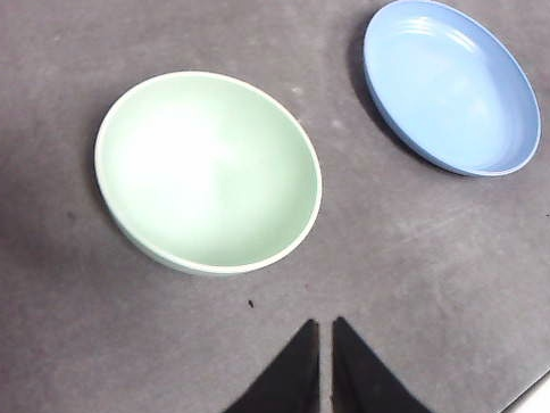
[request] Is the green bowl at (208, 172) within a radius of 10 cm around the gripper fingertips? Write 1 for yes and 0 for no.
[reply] 0
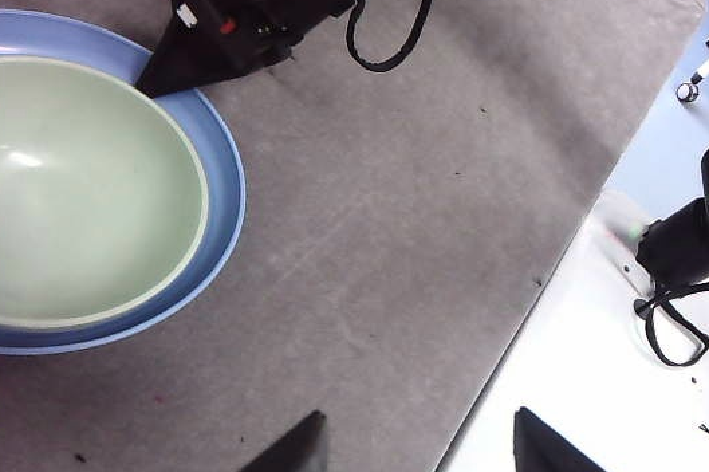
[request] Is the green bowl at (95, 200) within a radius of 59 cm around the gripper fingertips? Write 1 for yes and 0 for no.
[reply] 1
